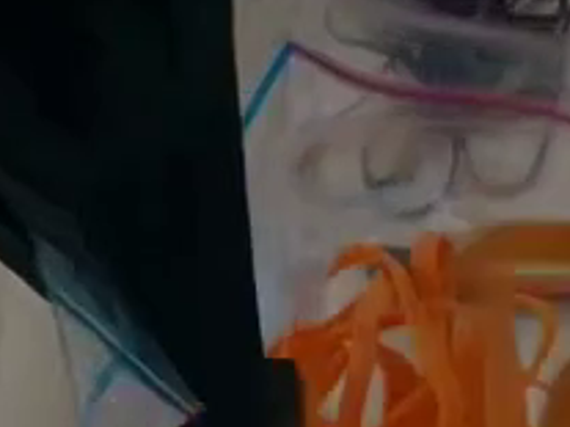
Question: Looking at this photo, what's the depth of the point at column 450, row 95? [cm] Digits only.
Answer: 34.7

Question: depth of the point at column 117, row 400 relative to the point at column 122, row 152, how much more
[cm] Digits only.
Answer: 22.9

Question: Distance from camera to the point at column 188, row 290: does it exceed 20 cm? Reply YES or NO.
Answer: NO

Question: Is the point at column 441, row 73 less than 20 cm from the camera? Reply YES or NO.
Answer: NO

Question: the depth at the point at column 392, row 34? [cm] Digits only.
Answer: 36.6

